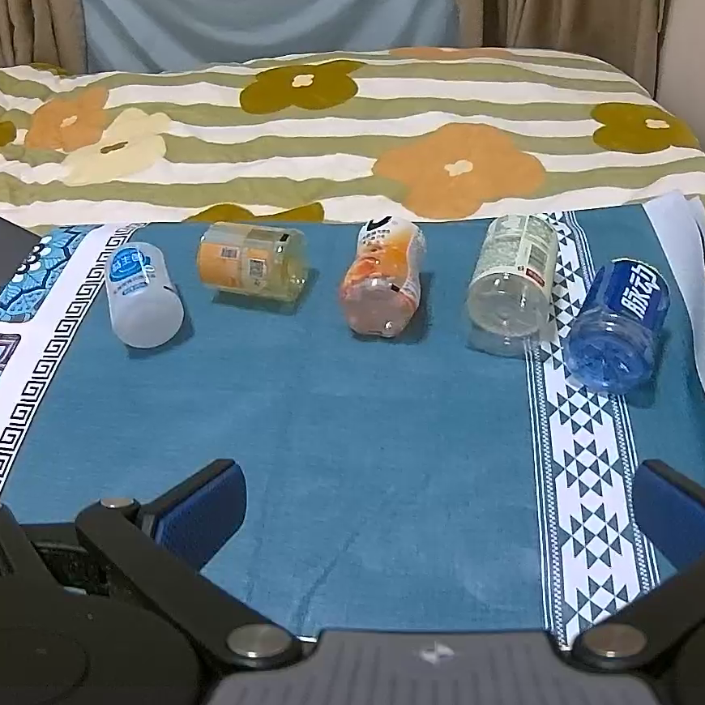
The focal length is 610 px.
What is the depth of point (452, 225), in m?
0.583
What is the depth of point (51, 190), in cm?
102.2
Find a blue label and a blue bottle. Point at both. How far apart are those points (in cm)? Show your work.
Blue label: at (631, 287), depth ≈ 42.3 cm
Blue bottle: at (609, 348), depth ≈ 40.4 cm
Offset across the image ≈ 4.9 cm
Depth offset = 42.3 - 40.4 = 1.9 cm
Total distance = sqrt(offset across the image^2 + depth offset^2) = sqrt(4.9^2 + 1.9^2) = 5.3 cm
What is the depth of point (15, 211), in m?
0.982
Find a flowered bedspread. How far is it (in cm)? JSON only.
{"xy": [425, 133], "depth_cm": 109.0}
